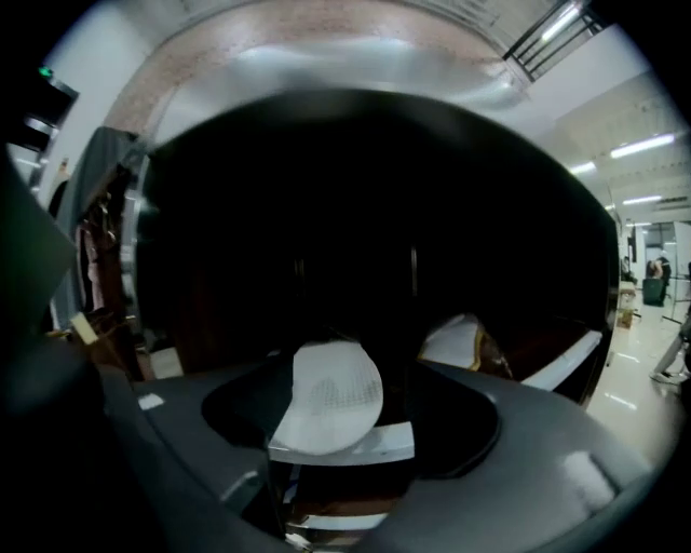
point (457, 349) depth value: 7.6 inches
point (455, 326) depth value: 9.8 inches
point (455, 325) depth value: 9.9 inches
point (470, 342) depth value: 7.8 inches
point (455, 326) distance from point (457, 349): 2.6 inches
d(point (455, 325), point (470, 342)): 2.2 inches
